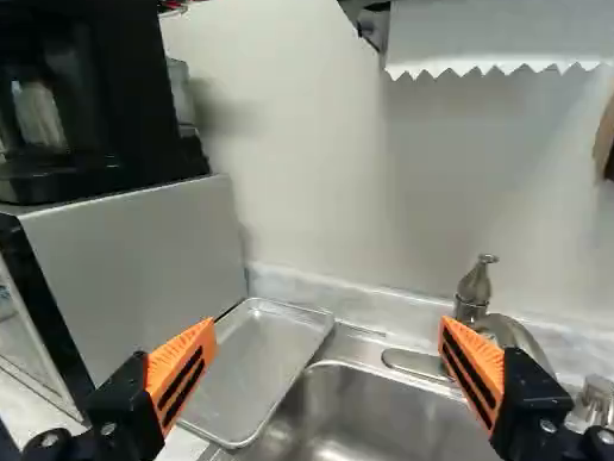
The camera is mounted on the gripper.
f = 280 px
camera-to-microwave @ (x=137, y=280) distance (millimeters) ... 446
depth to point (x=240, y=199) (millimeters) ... 701
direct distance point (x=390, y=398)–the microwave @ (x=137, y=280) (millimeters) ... 468
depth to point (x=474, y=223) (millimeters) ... 491
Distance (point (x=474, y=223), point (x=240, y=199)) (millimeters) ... 503
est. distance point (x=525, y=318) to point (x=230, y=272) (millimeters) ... 594
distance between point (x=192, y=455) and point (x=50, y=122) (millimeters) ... 539
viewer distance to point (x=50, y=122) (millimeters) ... 474
